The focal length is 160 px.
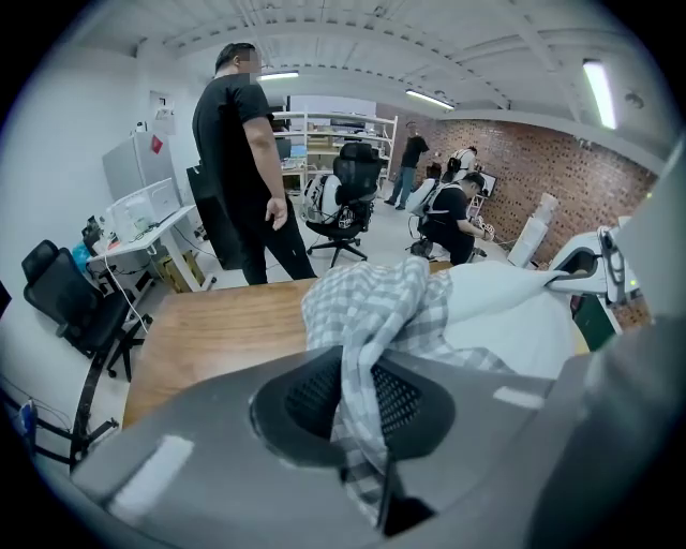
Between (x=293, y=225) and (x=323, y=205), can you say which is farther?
(x=323, y=205)

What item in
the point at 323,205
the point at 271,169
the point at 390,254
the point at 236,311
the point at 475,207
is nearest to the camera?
the point at 236,311

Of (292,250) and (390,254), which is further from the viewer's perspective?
(390,254)

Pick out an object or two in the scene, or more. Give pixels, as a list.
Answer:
- red brick wall (536, 173)

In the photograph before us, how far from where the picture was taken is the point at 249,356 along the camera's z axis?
0.26 meters

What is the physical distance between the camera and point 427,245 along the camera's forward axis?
169.8cm

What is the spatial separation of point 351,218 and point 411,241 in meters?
1.07

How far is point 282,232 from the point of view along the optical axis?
747 mm

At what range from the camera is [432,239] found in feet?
5.05

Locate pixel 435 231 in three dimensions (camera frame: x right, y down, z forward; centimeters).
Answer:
(89.0, -38.7, 146.4)

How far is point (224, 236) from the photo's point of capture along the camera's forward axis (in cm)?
121.0

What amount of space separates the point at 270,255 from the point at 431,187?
175.8 cm

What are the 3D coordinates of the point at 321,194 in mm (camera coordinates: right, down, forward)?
(-195, -600, 1211)

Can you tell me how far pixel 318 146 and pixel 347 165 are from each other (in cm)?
203.8

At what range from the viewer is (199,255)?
1553mm

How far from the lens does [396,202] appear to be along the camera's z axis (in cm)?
317.8

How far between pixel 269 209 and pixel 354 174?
105.5 cm

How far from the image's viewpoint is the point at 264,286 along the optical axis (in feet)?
1.30
